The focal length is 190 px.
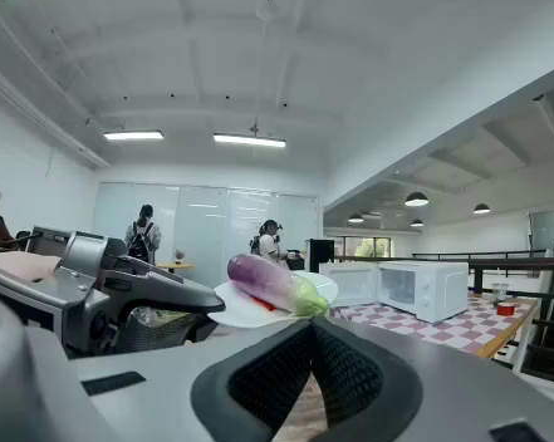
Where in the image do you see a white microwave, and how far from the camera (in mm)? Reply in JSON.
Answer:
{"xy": [425, 288], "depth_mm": 624}

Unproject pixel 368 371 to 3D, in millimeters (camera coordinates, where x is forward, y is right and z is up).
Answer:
(56, 33, -59)

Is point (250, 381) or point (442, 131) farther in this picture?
point (442, 131)

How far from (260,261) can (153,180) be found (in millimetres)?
4864

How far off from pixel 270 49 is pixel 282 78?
0.49 m

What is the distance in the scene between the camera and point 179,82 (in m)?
2.89

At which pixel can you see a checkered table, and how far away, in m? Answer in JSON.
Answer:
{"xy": [454, 330], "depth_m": 0.452}

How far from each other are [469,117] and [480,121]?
121 millimetres

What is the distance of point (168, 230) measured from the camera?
396.0 centimetres

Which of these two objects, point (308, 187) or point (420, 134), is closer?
point (420, 134)

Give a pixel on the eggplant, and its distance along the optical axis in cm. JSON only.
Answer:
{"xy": [264, 279], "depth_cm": 19.2}

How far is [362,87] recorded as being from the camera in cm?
258.9

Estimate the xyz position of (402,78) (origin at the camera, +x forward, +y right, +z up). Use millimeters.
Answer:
(1721, 1484, 1829)

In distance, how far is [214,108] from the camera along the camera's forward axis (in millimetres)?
3368

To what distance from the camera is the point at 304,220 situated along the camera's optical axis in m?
4.31

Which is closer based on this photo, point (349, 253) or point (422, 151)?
point (422, 151)

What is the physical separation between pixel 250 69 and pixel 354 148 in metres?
2.18

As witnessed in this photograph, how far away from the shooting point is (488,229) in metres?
3.09

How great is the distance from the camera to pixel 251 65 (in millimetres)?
2541

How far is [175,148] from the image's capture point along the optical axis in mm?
4173
